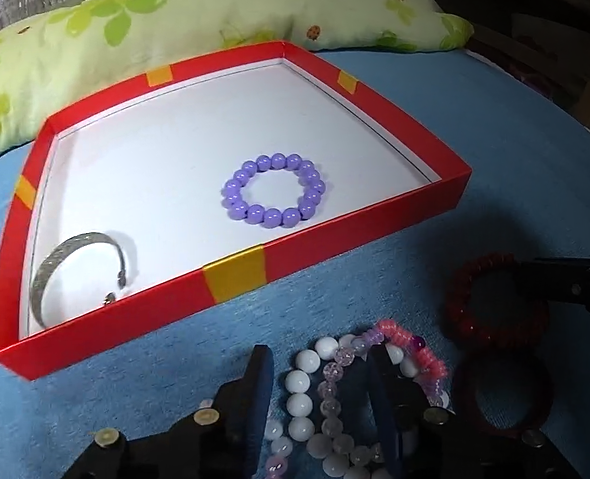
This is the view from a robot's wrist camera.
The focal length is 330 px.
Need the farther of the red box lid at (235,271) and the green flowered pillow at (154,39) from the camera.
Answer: The green flowered pillow.
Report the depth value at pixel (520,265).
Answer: 14.2 cm.
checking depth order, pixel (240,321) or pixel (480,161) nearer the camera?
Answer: Pixel (240,321).
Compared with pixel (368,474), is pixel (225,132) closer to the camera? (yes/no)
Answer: No.
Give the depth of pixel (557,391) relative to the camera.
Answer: 11.1 cm.
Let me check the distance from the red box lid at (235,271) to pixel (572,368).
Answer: 17.5 cm.
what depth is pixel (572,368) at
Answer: 11.7 cm.
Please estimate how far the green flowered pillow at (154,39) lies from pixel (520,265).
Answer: 37.9 cm.
